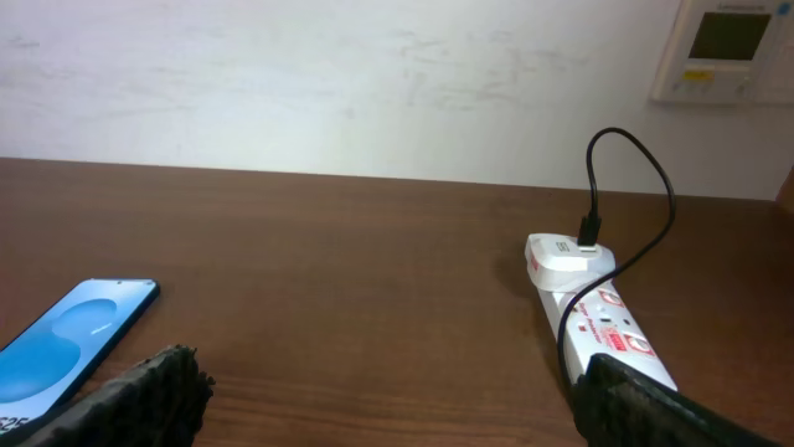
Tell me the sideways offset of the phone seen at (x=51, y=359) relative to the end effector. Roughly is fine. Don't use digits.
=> left ten inches
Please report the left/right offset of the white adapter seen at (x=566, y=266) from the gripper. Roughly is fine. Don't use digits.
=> right six inches
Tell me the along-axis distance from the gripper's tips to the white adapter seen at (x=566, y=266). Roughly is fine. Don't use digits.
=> nine inches
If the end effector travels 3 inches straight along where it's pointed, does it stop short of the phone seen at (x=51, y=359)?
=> yep
